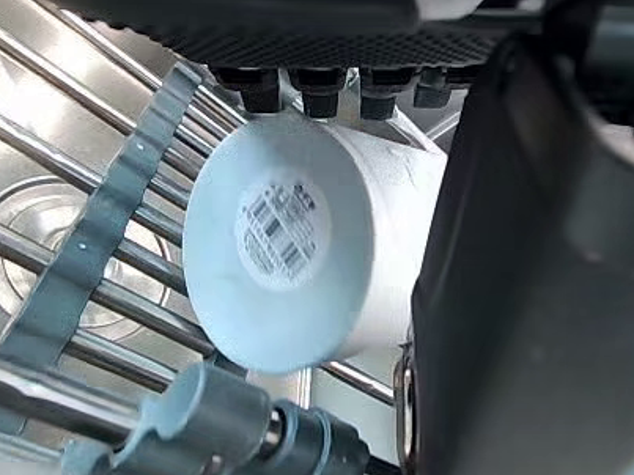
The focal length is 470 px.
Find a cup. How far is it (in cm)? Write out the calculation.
Location: (307, 222)
Edge pixels: (274, 371), (330, 125)
Apparent span = √((330 − 274)² + (371 − 125)²) = 252 px
Physical span ≈ 5.8 cm
Depth = focal length × physical span / apparent span = 470 × 5.8 / 252 = 10.8 cm
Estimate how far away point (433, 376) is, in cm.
6.3
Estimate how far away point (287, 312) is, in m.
0.110
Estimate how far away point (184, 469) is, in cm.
7.5
